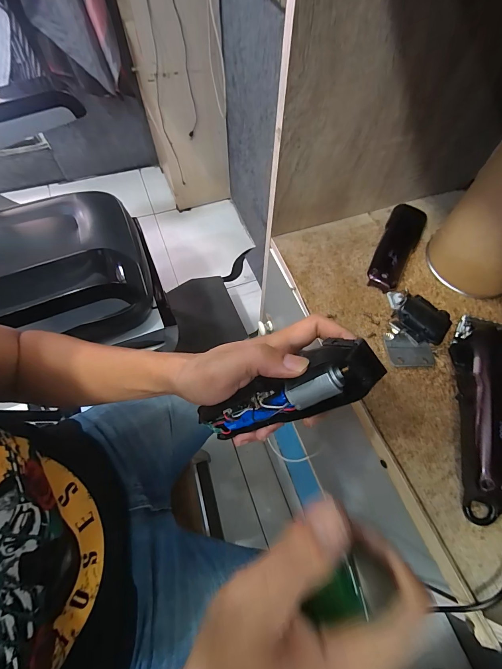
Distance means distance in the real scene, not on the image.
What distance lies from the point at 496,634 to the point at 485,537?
5.9 cm

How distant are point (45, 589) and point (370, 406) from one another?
35.4 centimetres

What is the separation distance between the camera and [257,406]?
0.249 metres

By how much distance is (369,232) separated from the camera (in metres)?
0.383

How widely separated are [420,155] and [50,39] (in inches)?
58.49

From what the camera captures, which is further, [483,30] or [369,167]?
[369,167]

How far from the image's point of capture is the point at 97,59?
1.248 meters

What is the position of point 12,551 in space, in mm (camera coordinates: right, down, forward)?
(-207, 189, 263)

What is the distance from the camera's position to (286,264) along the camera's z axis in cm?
36.3

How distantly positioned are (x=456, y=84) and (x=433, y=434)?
0.317m

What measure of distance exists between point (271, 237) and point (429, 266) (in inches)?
7.45

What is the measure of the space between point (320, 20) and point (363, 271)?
8.52 inches

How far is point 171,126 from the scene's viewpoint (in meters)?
1.336

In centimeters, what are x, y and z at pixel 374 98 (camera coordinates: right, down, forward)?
(10.8, -20.5, 27.1)

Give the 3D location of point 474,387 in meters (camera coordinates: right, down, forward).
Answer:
(0.197, 0.047, 0.266)

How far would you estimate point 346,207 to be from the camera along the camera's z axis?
375mm

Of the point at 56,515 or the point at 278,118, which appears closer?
the point at 278,118

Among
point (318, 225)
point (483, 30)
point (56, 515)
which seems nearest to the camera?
point (483, 30)

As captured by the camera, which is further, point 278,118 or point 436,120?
point 436,120

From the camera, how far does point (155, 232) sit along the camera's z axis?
1.568 metres

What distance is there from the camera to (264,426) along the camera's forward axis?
10.11 inches

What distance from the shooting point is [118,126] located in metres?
1.604

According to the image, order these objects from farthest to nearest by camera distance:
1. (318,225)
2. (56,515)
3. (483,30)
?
1. (318,225)
2. (56,515)
3. (483,30)
